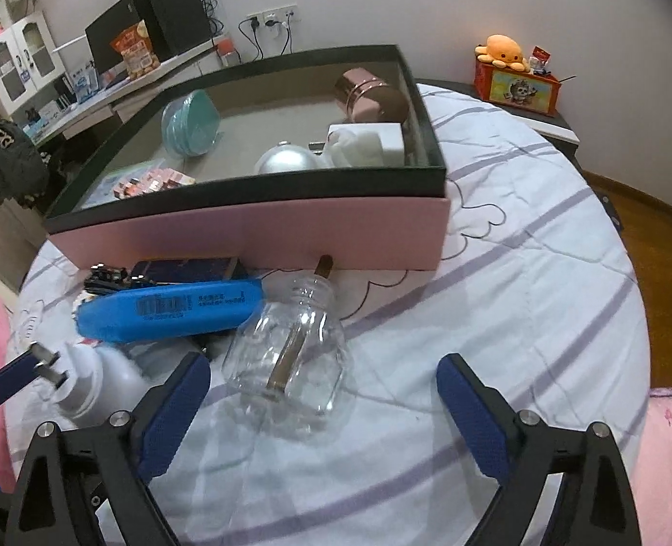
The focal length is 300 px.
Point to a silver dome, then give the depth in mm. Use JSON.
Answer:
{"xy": [286, 159], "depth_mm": 136}

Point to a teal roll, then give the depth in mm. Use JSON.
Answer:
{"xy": [189, 122], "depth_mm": 208}

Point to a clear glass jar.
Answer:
(290,356)

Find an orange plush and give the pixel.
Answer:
[503,48]

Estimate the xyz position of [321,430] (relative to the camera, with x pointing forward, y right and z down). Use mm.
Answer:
(106, -5, 62)

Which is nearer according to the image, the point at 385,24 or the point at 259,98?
the point at 259,98

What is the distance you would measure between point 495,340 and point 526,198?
0.104 meters

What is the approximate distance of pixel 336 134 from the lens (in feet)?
0.442

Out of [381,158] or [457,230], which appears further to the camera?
[457,230]

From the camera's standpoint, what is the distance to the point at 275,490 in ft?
0.301

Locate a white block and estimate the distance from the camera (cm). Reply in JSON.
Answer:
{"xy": [375, 142], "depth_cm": 12.5}

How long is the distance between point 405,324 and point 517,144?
0.607 feet

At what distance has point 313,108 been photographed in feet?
0.858

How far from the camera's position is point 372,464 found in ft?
0.311

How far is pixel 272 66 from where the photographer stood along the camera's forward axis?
0.256m

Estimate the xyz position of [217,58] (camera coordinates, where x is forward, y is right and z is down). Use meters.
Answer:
(0.999, -0.512, -0.962)

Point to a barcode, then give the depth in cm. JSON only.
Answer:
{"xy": [172, 307], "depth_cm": 12.0}

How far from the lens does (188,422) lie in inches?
3.39

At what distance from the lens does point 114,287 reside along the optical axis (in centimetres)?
13.0

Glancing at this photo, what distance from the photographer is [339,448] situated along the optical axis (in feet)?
0.329

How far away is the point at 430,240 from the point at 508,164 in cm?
12.1

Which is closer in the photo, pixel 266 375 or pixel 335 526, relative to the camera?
pixel 335 526

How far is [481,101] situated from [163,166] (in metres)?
0.308
